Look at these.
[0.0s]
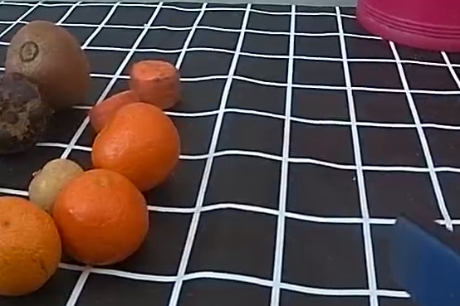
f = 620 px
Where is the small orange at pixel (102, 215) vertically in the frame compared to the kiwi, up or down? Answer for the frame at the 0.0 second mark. Down
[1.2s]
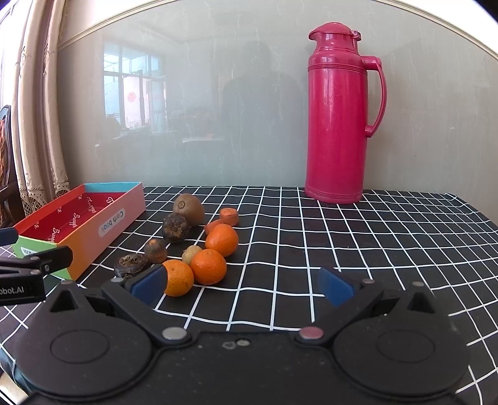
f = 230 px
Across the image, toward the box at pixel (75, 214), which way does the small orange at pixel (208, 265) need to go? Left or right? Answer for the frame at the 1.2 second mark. Left
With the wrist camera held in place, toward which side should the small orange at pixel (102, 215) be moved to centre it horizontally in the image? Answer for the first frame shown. Right
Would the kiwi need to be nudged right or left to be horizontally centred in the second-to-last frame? Right
